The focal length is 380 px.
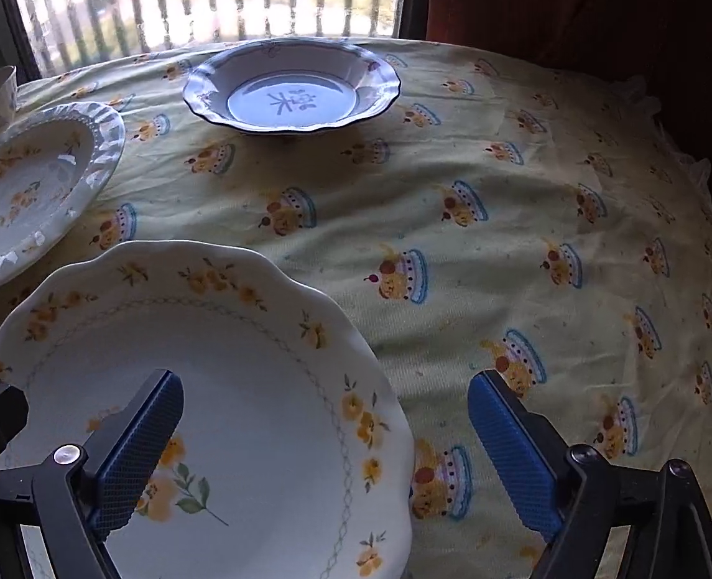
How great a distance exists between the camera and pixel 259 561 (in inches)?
4.92

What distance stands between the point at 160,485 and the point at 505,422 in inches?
5.62

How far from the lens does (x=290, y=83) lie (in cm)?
30.9

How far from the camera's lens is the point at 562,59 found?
391mm

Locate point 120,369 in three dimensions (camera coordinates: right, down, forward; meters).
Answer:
(-0.114, 0.041, 0.159)

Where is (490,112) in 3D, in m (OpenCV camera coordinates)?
(0.133, -0.168, 0.326)

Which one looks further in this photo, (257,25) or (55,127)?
(257,25)

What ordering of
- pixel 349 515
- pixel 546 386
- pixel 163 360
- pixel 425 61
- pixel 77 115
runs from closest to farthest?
1. pixel 349 515
2. pixel 163 360
3. pixel 546 386
4. pixel 77 115
5. pixel 425 61

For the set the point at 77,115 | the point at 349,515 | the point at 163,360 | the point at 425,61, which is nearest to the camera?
the point at 349,515

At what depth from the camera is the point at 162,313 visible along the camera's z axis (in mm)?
171

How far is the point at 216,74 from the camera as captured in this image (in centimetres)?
28.4

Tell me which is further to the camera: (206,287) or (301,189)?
(301,189)

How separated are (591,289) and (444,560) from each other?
0.19 m

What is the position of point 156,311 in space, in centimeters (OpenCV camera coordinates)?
(-9.8, 1.2, 17.1)

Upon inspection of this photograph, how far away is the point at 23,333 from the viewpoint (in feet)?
0.45

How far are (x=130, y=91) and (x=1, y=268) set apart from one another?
0.25 meters

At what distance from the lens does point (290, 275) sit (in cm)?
20.6

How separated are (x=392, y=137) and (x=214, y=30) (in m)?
0.47

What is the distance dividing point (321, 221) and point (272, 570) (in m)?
0.19

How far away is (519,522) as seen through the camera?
14.9cm

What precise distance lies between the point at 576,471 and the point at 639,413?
0.17m

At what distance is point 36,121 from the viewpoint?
0.752 feet

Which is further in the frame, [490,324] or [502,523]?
[490,324]
